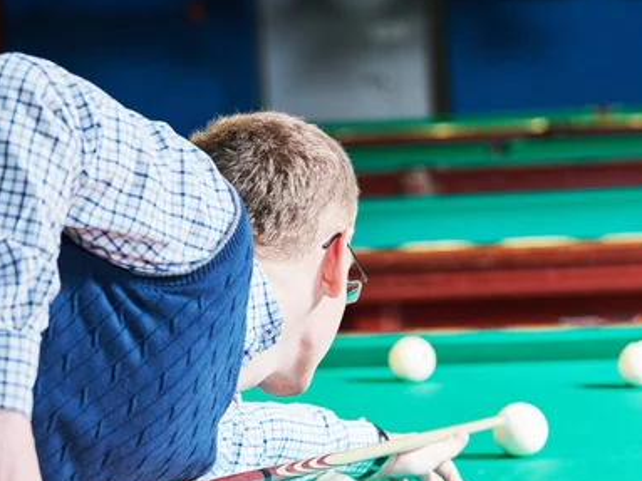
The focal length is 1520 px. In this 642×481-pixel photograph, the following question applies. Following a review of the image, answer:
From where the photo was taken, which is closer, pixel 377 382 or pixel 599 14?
pixel 377 382

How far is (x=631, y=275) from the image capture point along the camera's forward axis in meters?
3.88

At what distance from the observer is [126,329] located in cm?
146

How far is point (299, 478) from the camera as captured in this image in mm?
1817

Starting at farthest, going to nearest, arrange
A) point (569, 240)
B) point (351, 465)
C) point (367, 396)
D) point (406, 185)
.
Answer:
point (406, 185) > point (569, 240) > point (367, 396) > point (351, 465)

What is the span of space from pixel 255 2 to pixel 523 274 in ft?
25.4

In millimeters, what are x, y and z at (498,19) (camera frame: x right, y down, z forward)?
(1297, -1615, 11083)

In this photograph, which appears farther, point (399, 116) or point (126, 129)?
point (399, 116)

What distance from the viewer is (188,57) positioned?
11.6m

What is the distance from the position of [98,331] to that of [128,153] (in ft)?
0.61

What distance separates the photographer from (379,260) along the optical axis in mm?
3936

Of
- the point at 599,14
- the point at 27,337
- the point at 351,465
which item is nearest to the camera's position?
the point at 27,337

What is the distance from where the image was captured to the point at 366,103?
11334mm

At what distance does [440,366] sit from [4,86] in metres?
1.76

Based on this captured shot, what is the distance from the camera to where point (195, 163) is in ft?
4.79

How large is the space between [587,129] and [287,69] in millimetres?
4162

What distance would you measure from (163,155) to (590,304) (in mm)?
2690

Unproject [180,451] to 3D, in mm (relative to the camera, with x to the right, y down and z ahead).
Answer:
(-150, 226, 1627)

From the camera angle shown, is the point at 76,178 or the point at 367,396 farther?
the point at 367,396

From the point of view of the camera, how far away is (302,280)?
5.65 feet

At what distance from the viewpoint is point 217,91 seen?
1155cm

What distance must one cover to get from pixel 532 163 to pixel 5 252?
4.93m

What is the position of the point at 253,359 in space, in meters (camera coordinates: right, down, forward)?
(-0.08, 0.14, 1.80)
